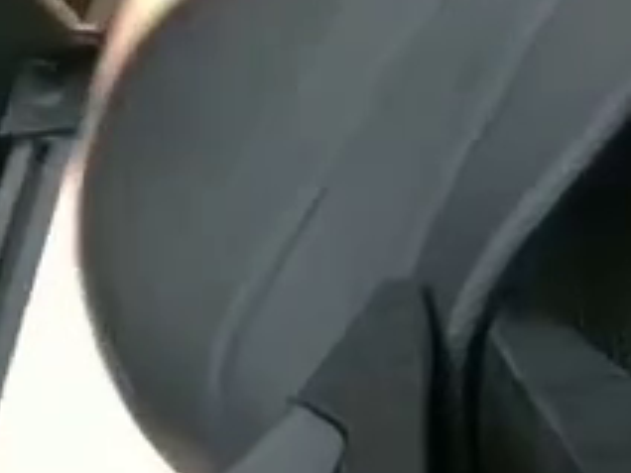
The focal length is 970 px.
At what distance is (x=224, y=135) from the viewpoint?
148mm

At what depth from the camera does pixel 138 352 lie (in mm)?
139

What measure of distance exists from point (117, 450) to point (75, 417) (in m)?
0.013

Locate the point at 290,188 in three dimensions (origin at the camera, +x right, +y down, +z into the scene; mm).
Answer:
(-3, -7, 129)

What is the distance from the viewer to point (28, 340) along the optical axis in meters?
0.209

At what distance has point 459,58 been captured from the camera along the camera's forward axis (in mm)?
120

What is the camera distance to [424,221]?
0.108 metres

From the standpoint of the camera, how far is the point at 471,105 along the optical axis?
114 millimetres

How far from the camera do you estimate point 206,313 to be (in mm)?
129

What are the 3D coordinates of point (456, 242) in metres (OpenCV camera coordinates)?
(0.015, 0.000, 0.104)

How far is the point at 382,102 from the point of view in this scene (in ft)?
0.409

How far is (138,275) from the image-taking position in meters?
0.145

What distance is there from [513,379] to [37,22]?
0.639ft

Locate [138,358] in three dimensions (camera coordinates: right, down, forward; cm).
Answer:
(-2.5, 1.7, 13.9)
